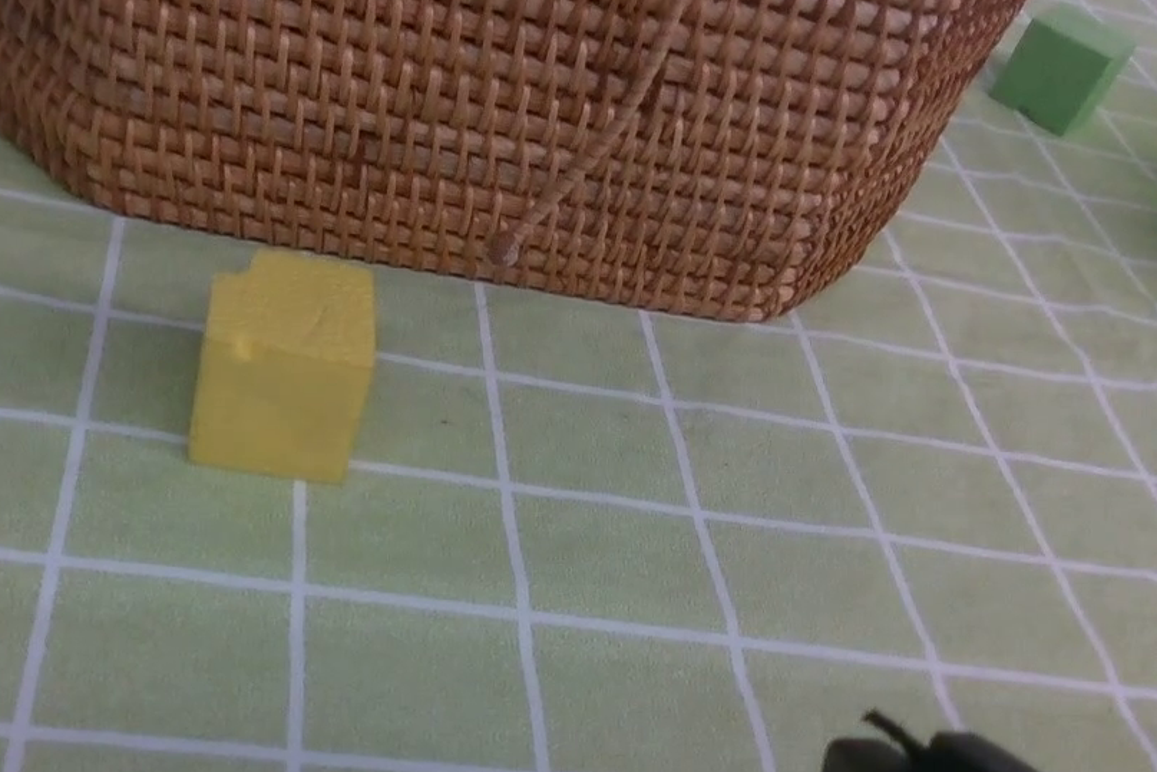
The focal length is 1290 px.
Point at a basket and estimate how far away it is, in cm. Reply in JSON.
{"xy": [482, 112], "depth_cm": 31.4}
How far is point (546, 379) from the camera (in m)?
0.34
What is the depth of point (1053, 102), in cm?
56.4
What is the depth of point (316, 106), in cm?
31.4
